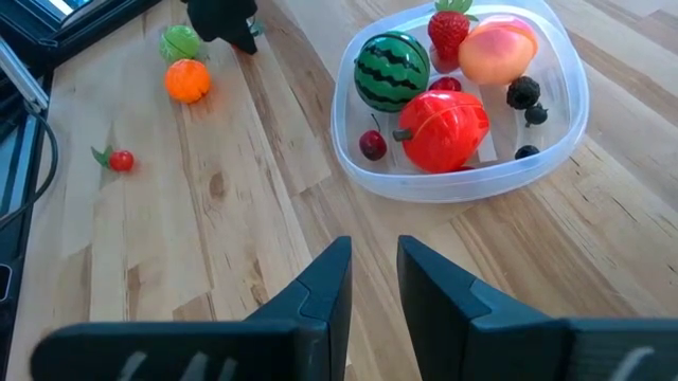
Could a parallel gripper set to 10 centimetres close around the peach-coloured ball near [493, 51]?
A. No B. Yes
B

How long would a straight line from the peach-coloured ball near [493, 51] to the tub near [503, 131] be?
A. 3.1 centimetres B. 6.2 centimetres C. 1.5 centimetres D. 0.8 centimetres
B

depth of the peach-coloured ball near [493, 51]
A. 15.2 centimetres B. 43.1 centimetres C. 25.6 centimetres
C

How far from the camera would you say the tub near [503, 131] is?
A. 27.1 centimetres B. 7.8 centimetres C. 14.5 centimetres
A

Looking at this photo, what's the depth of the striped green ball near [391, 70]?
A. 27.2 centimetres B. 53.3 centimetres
A

